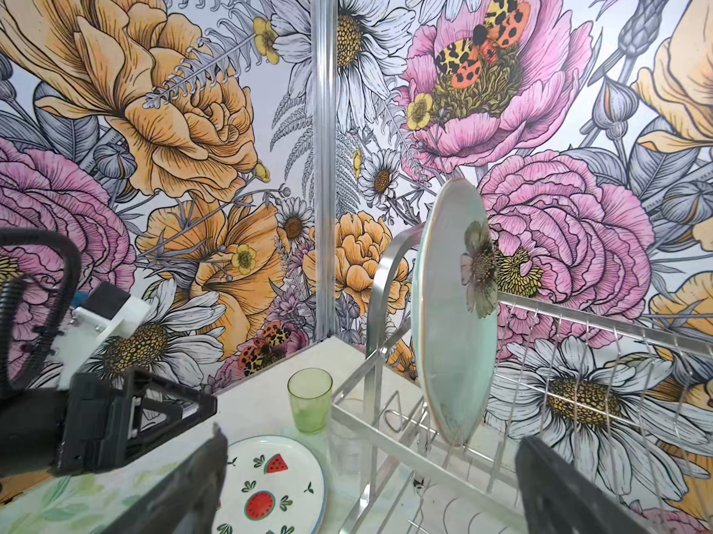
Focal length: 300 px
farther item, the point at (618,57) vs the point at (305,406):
the point at (305,406)
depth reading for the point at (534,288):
50.0 centimeters
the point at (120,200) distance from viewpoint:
52.2 centimeters
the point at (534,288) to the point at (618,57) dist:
31.4 centimeters
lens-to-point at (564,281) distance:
46.6 centimeters
